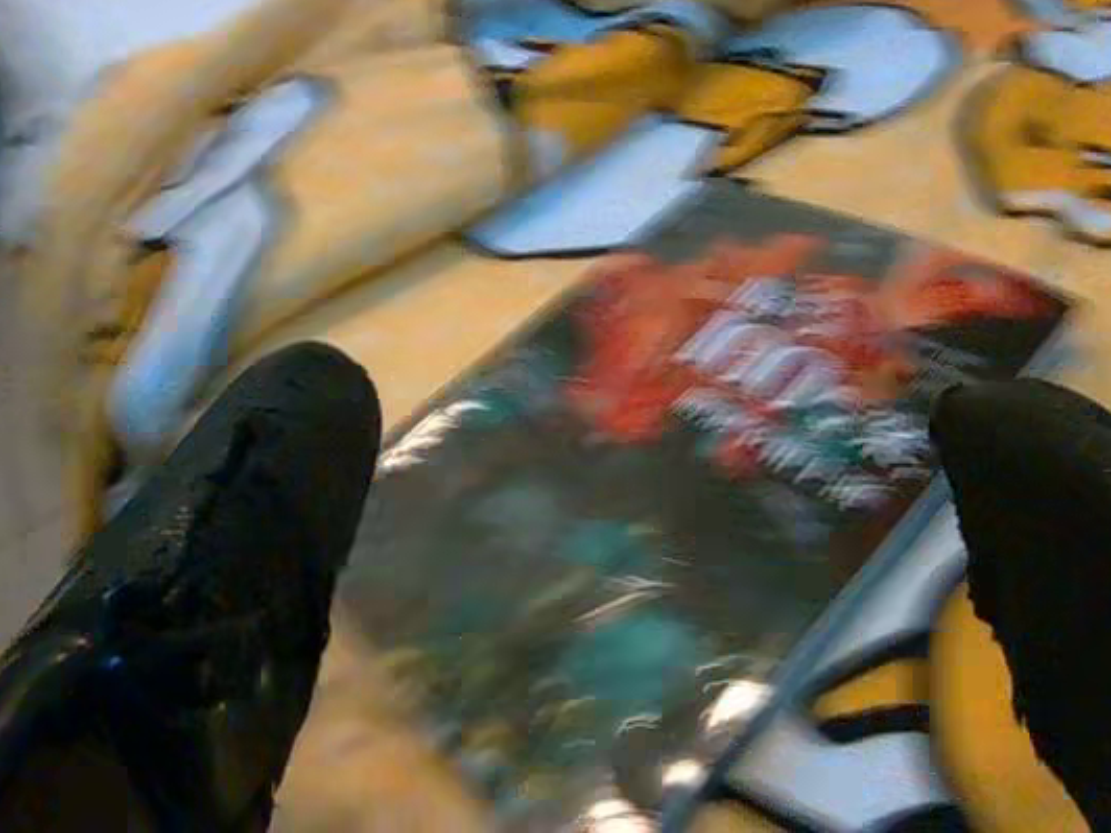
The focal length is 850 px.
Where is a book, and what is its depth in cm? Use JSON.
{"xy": [617, 529], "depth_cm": 23.3}
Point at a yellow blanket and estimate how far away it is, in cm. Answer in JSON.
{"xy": [978, 40], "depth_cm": 39.9}
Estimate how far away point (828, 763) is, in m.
0.186
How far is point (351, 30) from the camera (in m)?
0.412
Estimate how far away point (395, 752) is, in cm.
21.9
